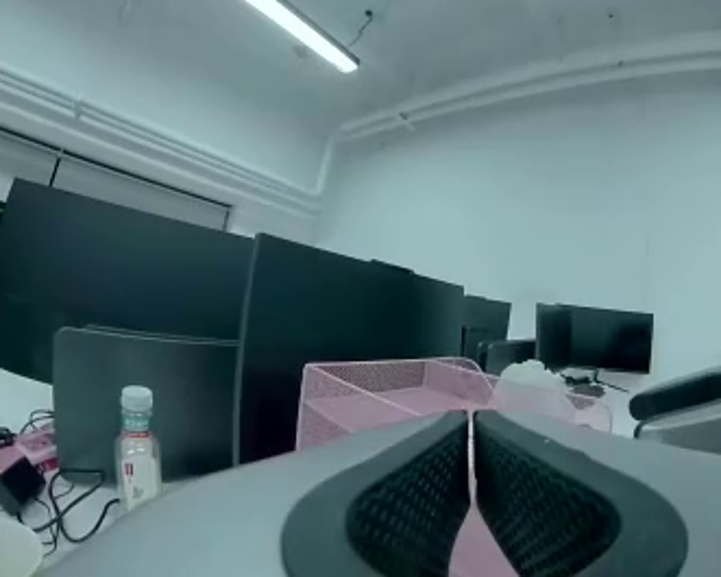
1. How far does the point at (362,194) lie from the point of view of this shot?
I'd estimate 3.691 m.
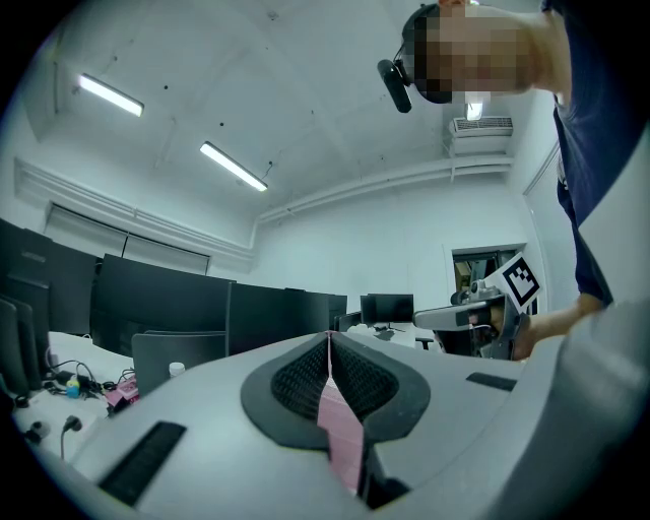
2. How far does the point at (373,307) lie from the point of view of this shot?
I'd estimate 1.621 m.
